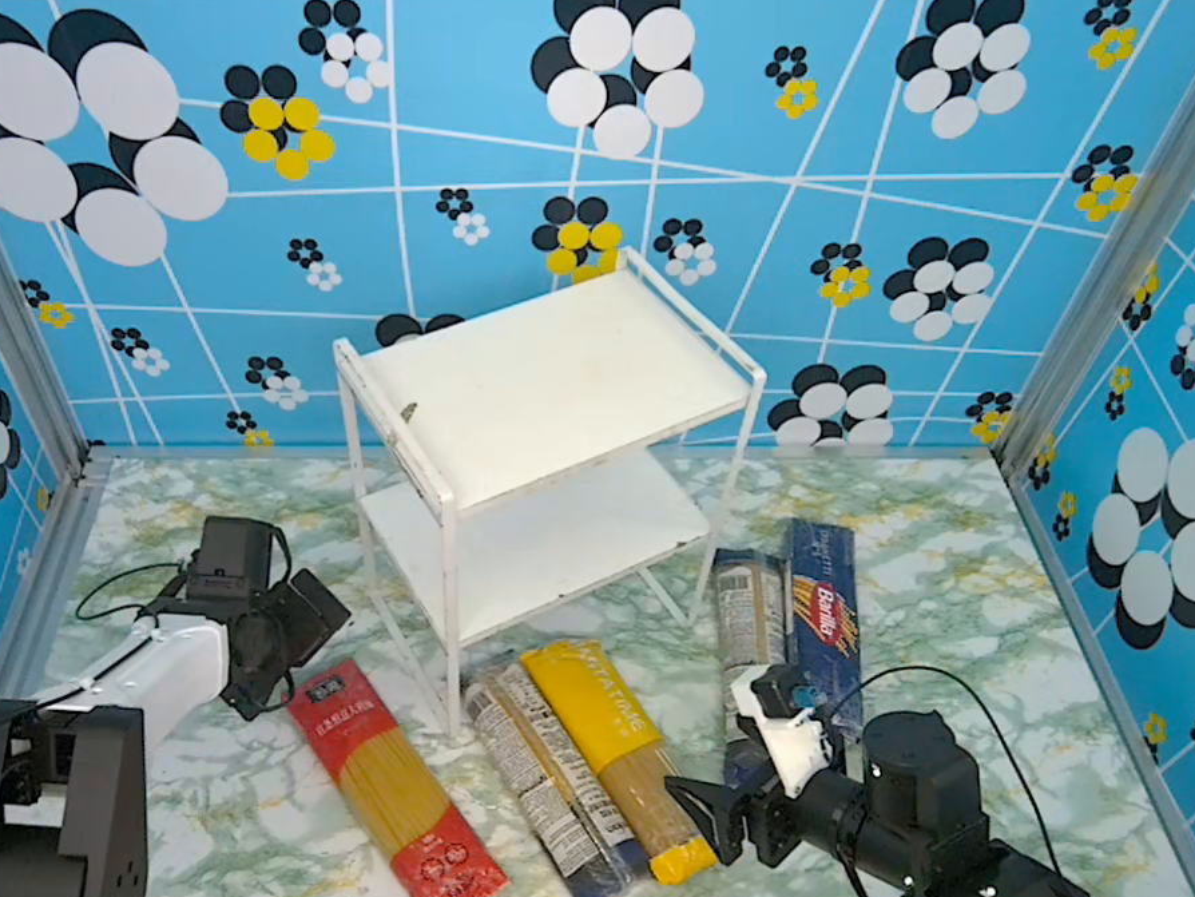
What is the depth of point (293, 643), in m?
0.882
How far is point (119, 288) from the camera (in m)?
1.088
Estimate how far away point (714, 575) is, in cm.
109.5
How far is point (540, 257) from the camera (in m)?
1.058
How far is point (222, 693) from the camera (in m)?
0.695
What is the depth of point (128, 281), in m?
1.082
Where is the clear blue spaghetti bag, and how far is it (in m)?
(521, 737), 0.942 m
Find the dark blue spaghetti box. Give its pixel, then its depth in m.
(812, 550), 1.083 m
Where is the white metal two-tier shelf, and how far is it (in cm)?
(519, 456), 76.6 cm
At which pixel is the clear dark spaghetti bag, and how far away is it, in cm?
(751, 588), 105.5 cm
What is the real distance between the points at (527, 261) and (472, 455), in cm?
38.0
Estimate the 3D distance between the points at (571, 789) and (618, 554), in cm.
22.2
